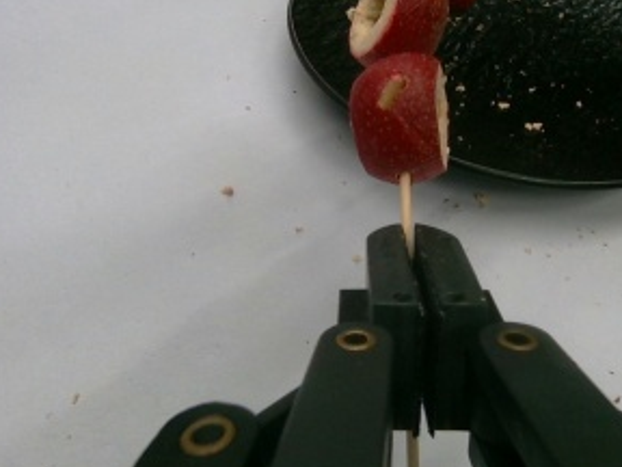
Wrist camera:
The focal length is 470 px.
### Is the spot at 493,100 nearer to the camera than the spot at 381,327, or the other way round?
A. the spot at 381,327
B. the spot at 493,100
A. the spot at 381,327

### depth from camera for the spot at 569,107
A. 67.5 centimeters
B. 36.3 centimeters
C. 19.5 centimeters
C. 19.5 centimeters

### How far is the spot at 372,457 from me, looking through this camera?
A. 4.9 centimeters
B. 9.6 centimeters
A. 4.9 centimeters

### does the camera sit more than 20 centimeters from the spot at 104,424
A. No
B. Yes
A. No

